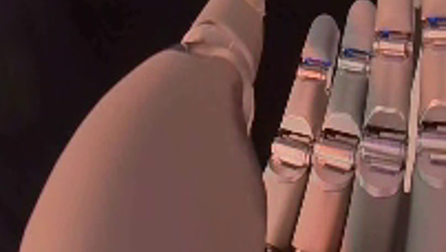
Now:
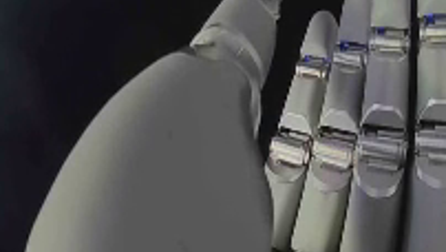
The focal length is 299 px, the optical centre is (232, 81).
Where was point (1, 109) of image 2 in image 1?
out of view
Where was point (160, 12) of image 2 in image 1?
out of view
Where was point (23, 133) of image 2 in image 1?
[13, 3]
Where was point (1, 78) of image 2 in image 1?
out of view
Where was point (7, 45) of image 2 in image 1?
out of view
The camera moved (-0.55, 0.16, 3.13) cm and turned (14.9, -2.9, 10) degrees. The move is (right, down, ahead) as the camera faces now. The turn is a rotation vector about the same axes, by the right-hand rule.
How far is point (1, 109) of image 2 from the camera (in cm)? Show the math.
Match in image 1: out of view, so can't triangulate
Estimated depth ≈ 77.4 cm
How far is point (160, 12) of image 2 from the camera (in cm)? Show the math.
Match in image 1: out of view, so can't triangulate
Estimated depth ≈ 71.4 cm
